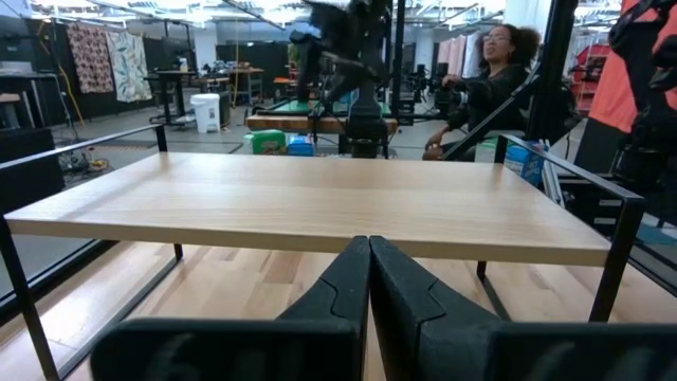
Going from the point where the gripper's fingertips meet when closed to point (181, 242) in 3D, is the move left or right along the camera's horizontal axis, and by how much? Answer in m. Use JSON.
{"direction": "left", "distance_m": 0.118}

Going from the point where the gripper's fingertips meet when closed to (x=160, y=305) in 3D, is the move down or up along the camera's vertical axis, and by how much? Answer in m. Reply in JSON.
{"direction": "down", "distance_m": 0.106}

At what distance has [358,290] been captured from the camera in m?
0.069

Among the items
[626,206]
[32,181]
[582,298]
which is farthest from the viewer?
[32,181]

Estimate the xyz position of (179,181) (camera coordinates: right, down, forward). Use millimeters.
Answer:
(-151, -11, 318)

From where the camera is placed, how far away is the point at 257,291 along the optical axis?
404 mm

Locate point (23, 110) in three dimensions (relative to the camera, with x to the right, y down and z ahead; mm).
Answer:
(-3218, -835, 3439)

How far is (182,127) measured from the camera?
526.1cm

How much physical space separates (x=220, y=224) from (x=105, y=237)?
80 mm

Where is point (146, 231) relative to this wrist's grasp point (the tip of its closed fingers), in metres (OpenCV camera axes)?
(-0.142, 0.007, 0.120)

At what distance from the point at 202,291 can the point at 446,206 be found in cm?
30.0

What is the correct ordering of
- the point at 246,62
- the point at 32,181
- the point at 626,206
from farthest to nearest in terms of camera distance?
1. the point at 246,62
2. the point at 32,181
3. the point at 626,206

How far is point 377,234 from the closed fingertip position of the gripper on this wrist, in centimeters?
11.5

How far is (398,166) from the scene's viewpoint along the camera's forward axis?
0.382 m

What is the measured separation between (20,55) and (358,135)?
4.543 meters

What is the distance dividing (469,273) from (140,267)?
43.2 centimetres

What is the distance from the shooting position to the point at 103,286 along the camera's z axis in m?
0.408

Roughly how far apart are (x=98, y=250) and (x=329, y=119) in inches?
62.77

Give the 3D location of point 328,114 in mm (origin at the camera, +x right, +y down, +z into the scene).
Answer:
(-75, -466, 2044)

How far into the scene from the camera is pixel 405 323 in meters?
0.068

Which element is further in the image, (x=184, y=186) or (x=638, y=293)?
(x=638, y=293)

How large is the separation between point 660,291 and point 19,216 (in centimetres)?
64.5

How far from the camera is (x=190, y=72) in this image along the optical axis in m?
4.230

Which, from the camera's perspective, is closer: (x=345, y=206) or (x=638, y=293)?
(x=345, y=206)

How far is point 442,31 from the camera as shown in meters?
3.268

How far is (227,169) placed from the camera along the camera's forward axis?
355 millimetres
